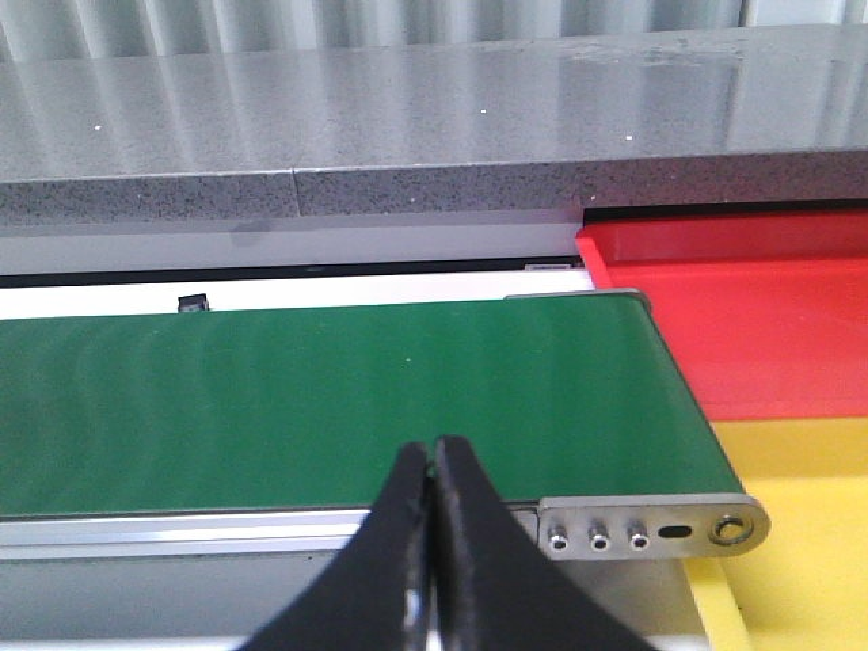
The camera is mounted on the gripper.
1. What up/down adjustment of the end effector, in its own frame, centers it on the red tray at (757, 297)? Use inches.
In the tool frame, the vertical correction needed to align with the red tray at (757, 297) is 3.6 in down.
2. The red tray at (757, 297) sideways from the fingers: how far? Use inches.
Best guess: 9.1 in to the right.
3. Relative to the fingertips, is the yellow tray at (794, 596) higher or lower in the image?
The yellow tray at (794, 596) is lower in the image.
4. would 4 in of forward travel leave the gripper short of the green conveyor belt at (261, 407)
yes
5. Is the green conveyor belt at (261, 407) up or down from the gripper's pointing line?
To aim directly at the green conveyor belt at (261, 407), the end effector must shift, in its own frame, down.
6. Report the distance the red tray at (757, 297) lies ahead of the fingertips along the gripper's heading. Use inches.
I'd say 14.2 in.
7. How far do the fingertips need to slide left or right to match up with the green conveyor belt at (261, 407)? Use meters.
For the green conveyor belt at (261, 407): 0.080 m to the left.
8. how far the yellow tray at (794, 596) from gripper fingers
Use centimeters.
Looks like 23.0 cm.
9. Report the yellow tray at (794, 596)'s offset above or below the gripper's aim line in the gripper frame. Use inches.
The up/down offset of the yellow tray at (794, 596) from the tool axis, in the end effector's frame, is 5.3 in down.
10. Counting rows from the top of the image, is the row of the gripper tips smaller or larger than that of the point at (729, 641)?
The row number is smaller for the gripper tips.
